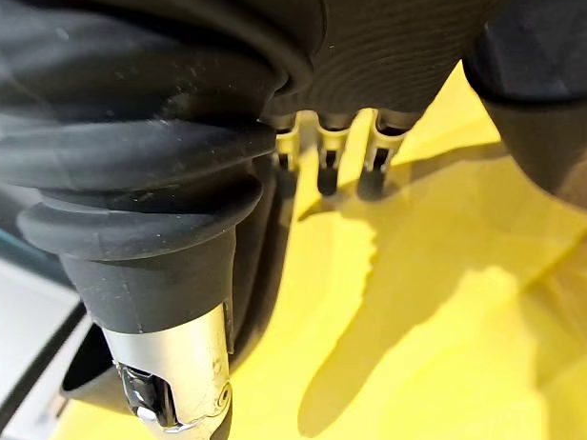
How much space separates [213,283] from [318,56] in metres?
0.060

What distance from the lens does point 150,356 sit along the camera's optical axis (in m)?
0.066

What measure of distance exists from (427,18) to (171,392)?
109mm

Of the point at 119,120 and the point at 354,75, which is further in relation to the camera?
the point at 354,75

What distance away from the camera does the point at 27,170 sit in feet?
0.143

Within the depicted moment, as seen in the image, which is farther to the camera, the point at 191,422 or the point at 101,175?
the point at 191,422

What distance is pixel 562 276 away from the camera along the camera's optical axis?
115 mm

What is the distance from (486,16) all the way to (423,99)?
2.8 centimetres

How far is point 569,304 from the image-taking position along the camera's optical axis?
0.108 m

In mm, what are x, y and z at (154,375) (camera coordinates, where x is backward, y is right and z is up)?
(-69, -34, -39)

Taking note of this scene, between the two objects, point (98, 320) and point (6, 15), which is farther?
point (98, 320)

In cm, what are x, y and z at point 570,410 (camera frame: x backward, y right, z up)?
(-9.2, 9.2, -6.3)

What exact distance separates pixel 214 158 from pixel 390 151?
10.8 centimetres

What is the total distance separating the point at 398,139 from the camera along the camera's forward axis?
13.0cm

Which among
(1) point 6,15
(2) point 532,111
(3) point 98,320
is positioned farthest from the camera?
(2) point 532,111

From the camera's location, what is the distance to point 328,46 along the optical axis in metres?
0.070

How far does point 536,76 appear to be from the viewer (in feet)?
0.275

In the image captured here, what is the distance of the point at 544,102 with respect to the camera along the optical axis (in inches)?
3.35

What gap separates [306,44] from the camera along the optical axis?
2.42 inches

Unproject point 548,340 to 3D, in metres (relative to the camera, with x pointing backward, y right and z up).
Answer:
(-0.106, 0.095, -0.045)

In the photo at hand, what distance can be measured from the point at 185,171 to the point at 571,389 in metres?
0.138

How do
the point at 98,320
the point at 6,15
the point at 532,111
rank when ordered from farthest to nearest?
1. the point at 532,111
2. the point at 98,320
3. the point at 6,15
